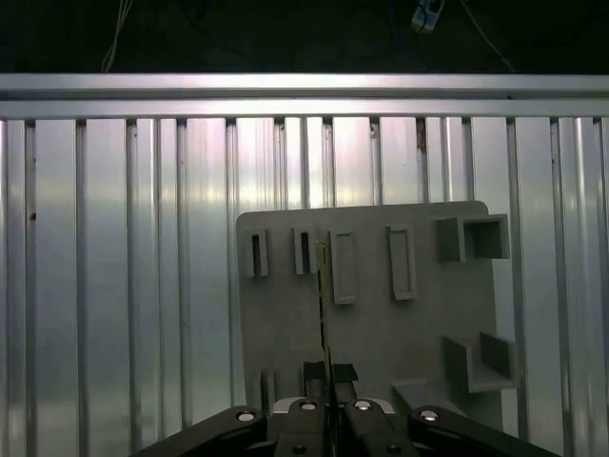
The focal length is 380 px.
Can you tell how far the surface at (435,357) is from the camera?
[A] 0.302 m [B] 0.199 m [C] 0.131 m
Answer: A
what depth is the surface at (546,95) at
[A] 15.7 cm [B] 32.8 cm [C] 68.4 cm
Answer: B
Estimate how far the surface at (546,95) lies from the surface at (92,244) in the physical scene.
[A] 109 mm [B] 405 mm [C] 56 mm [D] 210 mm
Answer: B
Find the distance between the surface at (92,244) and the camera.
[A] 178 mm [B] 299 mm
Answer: B
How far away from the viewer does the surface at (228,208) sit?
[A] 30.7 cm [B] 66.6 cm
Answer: A
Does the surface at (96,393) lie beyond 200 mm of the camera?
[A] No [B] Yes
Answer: B
